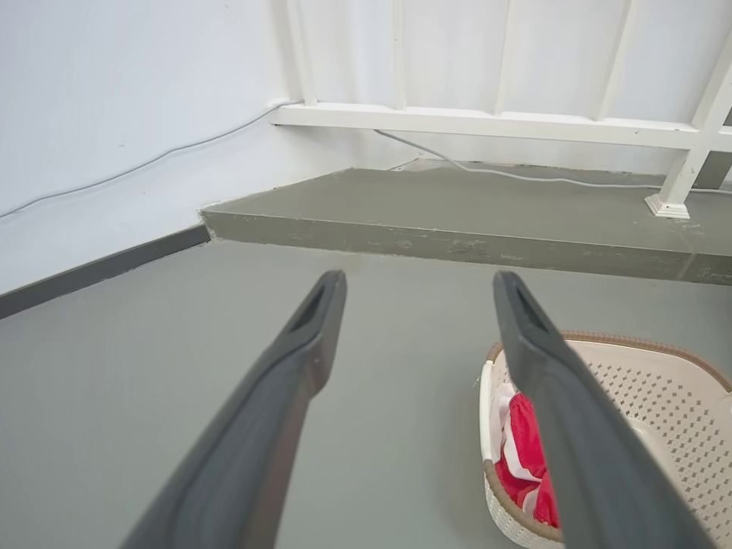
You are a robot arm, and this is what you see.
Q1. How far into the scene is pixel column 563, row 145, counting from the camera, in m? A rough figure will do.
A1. 0.91 m

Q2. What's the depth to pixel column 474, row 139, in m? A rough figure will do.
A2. 0.96 m

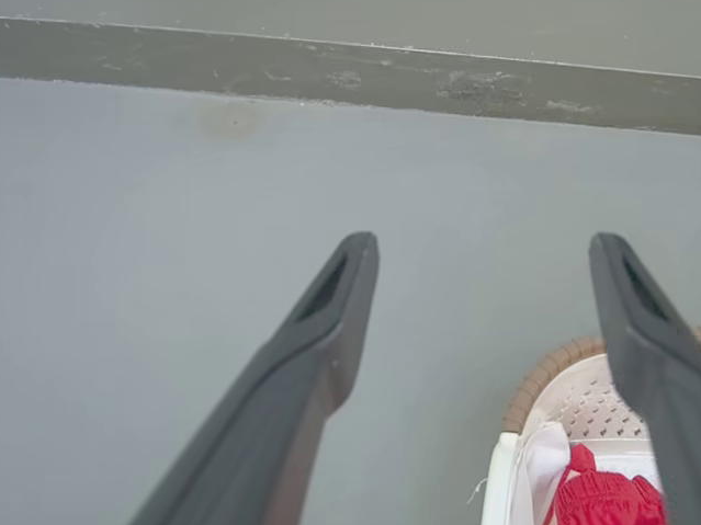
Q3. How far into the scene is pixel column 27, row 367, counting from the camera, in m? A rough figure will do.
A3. 0.46 m

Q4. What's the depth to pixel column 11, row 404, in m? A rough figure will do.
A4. 0.45 m

